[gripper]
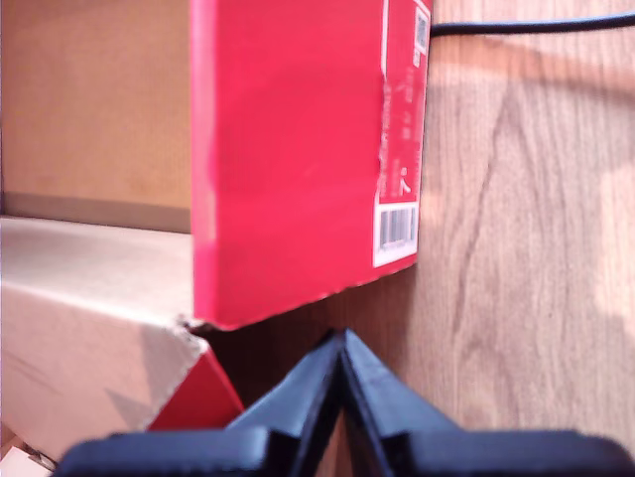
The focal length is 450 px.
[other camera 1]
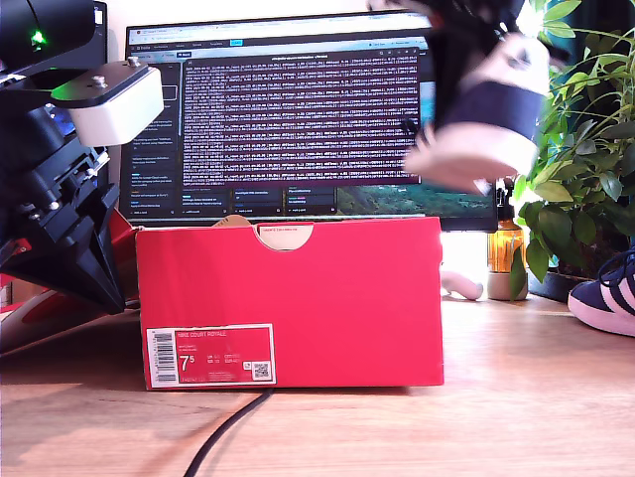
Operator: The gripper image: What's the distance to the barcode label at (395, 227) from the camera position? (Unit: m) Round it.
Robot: Around 0.15 meters
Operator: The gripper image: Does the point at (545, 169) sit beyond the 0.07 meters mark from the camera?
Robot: Yes
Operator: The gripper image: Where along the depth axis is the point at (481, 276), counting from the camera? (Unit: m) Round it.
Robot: Around 0.17 meters
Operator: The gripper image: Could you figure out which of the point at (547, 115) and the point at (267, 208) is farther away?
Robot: The point at (547, 115)
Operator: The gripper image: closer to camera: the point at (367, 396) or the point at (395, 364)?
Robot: The point at (367, 396)
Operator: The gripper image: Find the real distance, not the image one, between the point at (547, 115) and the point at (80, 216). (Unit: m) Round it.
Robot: Around 0.28 meters
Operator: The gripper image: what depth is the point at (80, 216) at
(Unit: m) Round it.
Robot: Around 0.29 meters
